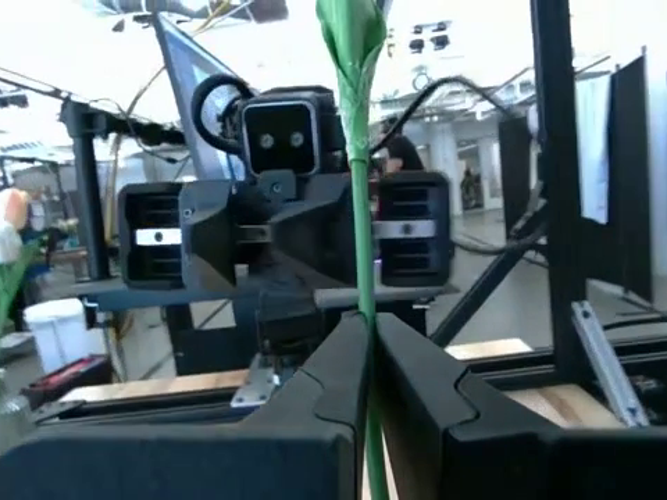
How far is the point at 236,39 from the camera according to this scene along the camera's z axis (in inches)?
164.74

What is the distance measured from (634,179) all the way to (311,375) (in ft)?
13.228

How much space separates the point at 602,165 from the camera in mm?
3521

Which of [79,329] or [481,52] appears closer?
[79,329]

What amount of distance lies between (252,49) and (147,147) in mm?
3484

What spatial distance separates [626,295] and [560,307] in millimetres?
3528

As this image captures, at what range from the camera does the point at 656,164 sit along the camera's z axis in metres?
3.306

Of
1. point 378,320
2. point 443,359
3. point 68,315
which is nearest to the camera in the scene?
point 443,359

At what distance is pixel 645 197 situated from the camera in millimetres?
3367

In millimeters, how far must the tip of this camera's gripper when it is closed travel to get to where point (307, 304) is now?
466

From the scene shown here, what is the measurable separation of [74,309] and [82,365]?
631 millimetres

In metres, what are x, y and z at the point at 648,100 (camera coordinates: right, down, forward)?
(2.242, -1.064, 3.195)

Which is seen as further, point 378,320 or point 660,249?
point 660,249

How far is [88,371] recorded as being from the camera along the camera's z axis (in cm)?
221.0

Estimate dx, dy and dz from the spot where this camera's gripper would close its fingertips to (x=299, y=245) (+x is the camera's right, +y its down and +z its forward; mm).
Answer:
(-24, -22, 78)

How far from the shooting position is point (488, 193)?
5.007 m

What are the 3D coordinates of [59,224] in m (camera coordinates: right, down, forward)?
(-2.867, -0.268, 4.648)

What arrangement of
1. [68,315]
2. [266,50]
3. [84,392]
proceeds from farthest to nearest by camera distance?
[266,50], [68,315], [84,392]

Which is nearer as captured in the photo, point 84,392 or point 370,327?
point 370,327

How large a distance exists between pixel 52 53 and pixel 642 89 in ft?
15.247

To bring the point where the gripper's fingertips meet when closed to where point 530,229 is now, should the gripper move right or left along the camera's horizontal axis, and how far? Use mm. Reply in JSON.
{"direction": "right", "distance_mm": 230}

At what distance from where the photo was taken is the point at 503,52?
4.646 metres

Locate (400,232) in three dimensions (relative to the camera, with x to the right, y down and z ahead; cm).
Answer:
(3.5, -0.9, 23.8)

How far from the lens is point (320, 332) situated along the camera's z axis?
578 mm

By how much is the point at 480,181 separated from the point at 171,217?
507.6cm

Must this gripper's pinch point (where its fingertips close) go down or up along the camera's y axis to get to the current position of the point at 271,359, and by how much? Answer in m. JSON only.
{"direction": "down", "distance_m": 0.124}

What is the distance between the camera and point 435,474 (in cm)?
6.2
